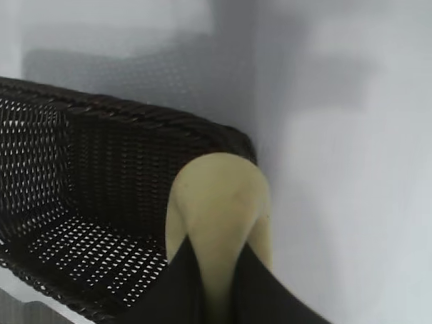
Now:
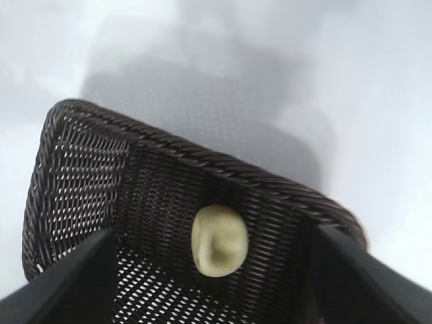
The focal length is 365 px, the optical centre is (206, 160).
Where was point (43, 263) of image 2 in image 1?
[2, 237]
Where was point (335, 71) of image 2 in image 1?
out of view
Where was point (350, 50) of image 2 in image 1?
out of view
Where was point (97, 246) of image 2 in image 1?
on the gripper
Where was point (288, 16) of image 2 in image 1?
out of view
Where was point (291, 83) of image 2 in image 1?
out of view
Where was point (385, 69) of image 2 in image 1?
out of view
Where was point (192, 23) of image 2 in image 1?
out of view
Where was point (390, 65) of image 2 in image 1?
out of view
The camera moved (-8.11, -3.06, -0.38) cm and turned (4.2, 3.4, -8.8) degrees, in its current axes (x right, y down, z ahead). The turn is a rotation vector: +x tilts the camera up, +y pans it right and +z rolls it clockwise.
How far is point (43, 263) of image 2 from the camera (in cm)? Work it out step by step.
Match in image 1: (2, 237)
Lens distortion: small
Corrected for the turn = (2, 237) rotated by (-4.2, -3.4, 8.8) degrees = (-43, 233)
Parallax in x = -43 - 43 = -86 px
Pixels from centre = -43 - 206 = -249 px
Depth = (focal length * move right - pixels from centre * move ahead) / parallax = (365 * (-8.11) - (-249) * (-0.38)) / (-86) = (-2960.15 - 94.62) / (-86) = -3054.77 / (-86) = 35.5 cm
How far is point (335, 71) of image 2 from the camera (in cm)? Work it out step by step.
Match in image 1: out of view, so can't triangulate
Estimated depth ~ 32.2 cm
